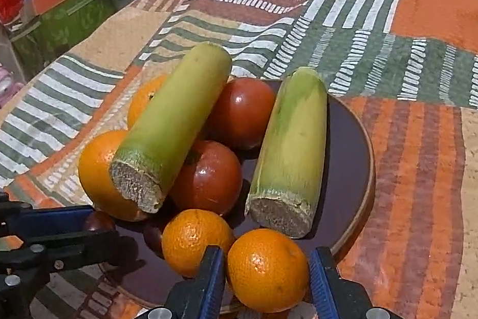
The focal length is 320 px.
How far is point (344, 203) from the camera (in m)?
0.160
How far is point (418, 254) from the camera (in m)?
0.143
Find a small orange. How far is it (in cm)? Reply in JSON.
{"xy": [268, 276], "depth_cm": 11.0}
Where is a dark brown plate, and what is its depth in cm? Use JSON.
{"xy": [144, 276], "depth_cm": 16.2}
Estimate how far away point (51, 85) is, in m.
0.336
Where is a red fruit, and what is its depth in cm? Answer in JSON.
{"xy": [237, 121], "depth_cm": 19.9}
